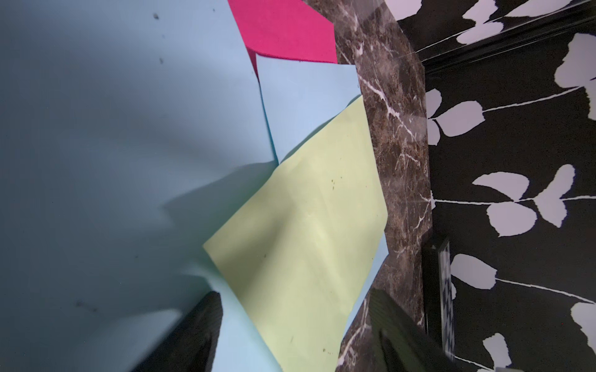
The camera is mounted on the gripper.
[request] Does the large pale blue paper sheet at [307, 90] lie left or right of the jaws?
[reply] right
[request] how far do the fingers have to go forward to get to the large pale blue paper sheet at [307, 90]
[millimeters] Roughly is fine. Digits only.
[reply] 101
